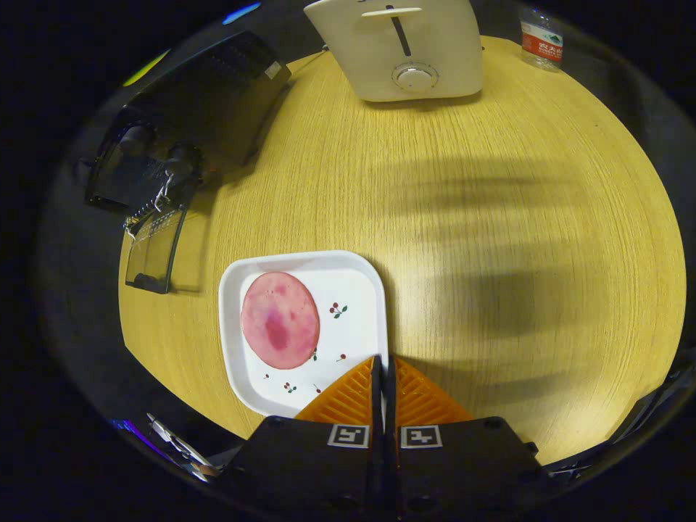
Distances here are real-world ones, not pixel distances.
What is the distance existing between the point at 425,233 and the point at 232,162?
0.219 metres

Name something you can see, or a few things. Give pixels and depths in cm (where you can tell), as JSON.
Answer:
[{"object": "pink ham slice", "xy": [279, 320], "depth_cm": 17.9}, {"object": "white plate", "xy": [362, 290], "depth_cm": 16.2}, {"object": "black toaster oven", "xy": [210, 101]}, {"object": "round wooden table", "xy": [500, 217], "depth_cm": 13.6}]

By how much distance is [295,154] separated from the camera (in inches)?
9.01

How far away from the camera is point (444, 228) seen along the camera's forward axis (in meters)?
0.151

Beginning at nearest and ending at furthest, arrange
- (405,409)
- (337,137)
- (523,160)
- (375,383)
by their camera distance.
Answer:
(405,409), (375,383), (523,160), (337,137)

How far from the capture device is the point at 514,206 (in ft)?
0.437

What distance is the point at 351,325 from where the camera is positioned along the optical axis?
161 millimetres

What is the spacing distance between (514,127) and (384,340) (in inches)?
9.19

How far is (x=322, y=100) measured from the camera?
24.0 centimetres

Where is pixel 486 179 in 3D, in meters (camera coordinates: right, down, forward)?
(0.099, -0.072, 0.146)

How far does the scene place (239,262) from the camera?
194mm

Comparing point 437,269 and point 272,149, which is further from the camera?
point 272,149

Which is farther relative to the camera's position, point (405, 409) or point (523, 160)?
point (523, 160)

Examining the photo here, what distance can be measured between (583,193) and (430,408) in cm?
20.4

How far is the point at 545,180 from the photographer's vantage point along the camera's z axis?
0.410 feet

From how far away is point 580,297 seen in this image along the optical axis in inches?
3.91

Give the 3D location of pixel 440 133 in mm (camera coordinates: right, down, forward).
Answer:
(75, -130, 169)

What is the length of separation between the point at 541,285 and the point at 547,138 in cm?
15.7
